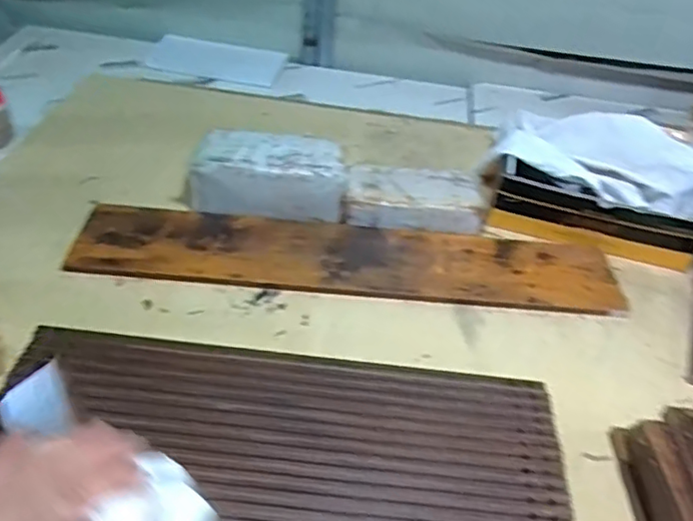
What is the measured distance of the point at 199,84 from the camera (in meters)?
1.18

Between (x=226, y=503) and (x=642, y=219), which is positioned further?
(x=642, y=219)

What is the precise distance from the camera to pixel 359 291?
2.650 feet

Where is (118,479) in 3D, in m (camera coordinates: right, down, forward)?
(-0.140, 0.134, 0.375)

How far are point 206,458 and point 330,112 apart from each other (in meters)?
0.71

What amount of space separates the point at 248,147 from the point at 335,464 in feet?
1.52

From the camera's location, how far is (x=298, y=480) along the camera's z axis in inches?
22.13

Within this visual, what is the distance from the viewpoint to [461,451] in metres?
0.60

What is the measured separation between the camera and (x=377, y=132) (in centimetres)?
112.3

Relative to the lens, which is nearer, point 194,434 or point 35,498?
point 35,498

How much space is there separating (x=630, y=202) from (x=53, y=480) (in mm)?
821

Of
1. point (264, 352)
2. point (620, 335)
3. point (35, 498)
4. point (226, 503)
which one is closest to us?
point (35, 498)

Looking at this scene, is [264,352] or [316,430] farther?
[264,352]

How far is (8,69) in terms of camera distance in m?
0.94

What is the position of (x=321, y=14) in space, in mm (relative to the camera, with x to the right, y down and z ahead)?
(-49, -496, 1232)

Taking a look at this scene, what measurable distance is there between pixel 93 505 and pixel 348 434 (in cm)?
29.5

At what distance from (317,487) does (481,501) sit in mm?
152

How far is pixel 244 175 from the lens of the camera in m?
0.85

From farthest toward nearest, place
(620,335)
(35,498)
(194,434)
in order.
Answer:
(620,335) > (194,434) > (35,498)

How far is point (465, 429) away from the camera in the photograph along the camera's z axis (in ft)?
2.04

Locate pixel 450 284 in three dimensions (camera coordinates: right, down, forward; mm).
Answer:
(142, 32, 839)

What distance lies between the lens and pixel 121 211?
2.738 ft

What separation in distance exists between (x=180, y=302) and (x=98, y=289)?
10.3cm
